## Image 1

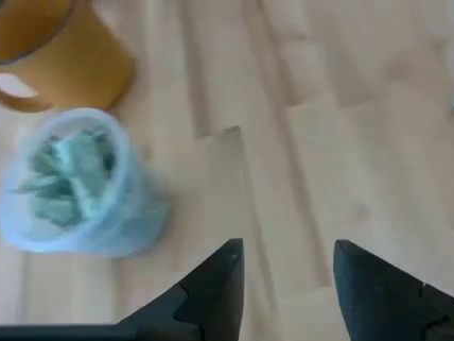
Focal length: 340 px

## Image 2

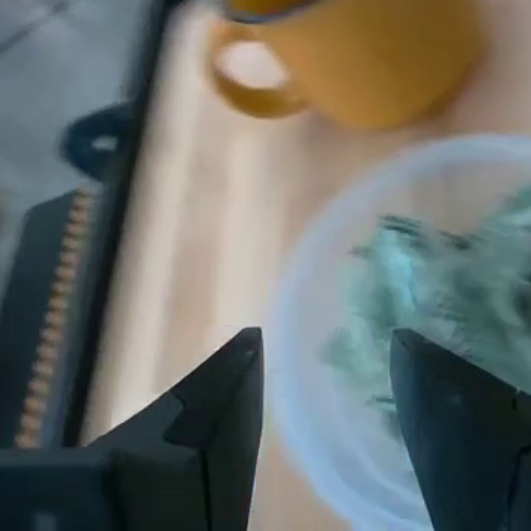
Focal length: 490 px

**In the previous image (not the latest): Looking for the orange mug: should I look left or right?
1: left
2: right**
1: left

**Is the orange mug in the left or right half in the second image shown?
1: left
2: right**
2: right

